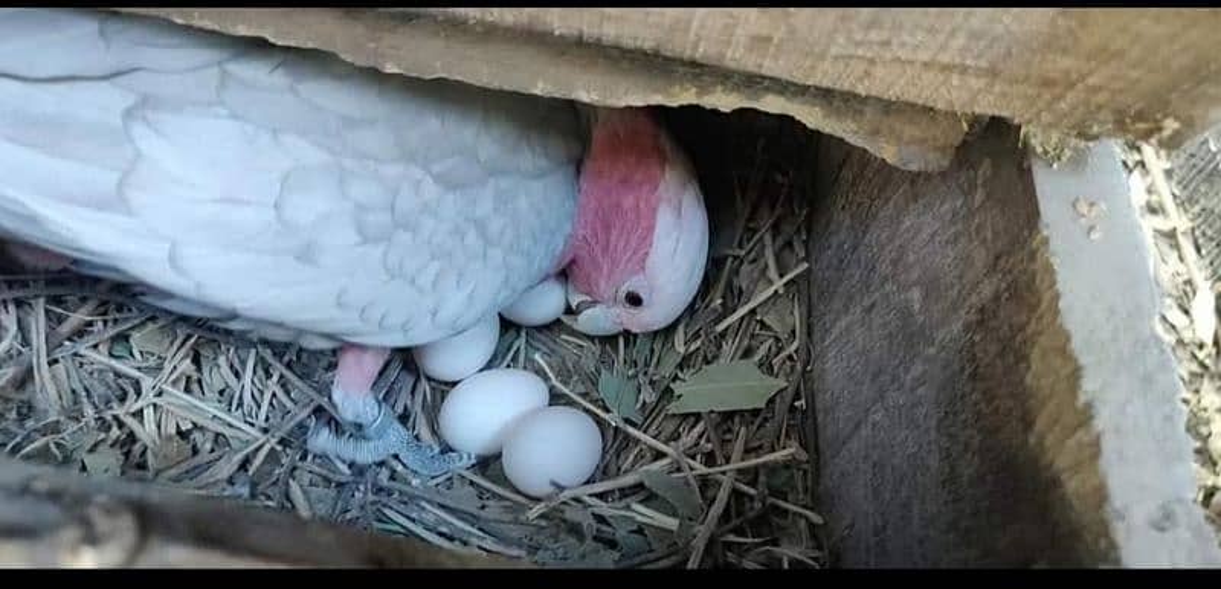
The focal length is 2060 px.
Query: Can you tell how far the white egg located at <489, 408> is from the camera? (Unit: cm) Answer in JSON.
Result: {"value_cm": 62.1}
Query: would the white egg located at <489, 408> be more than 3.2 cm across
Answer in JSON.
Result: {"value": false}
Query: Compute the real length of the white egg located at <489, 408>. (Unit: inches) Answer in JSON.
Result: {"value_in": 1.4}
